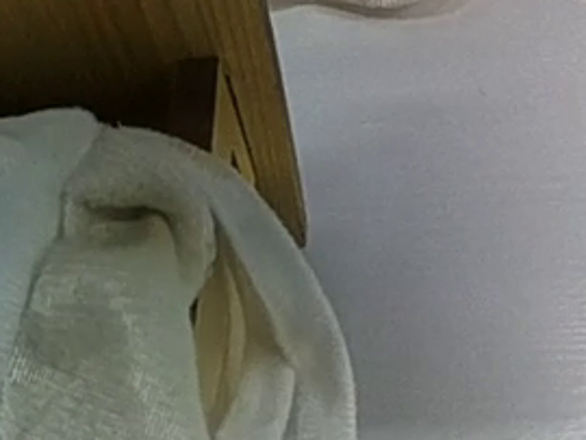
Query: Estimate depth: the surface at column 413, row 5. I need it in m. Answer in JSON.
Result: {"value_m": 0.284}
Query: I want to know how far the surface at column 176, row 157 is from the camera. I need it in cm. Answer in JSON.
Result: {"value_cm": 12.8}
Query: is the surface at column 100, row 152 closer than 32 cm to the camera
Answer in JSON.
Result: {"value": true}
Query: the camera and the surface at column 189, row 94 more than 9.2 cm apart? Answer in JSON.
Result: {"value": true}
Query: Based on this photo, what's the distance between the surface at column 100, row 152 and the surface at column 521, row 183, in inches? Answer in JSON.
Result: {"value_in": 6.4}
